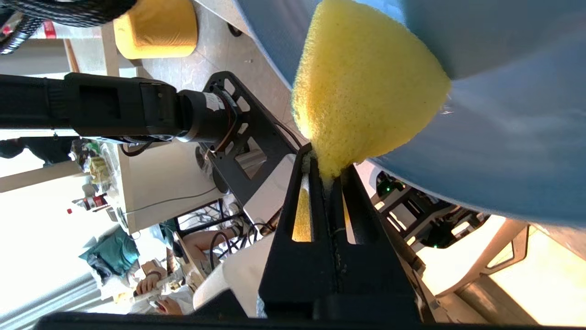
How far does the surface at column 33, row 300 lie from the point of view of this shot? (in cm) 318.7 centimetres.
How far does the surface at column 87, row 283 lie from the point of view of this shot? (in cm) 355.0 centimetres.
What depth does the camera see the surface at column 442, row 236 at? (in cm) 99.9 centimetres.
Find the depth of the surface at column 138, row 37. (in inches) 67.4 inches.
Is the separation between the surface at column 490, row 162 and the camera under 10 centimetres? No.
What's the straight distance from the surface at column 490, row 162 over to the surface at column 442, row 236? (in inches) 38.8 inches.
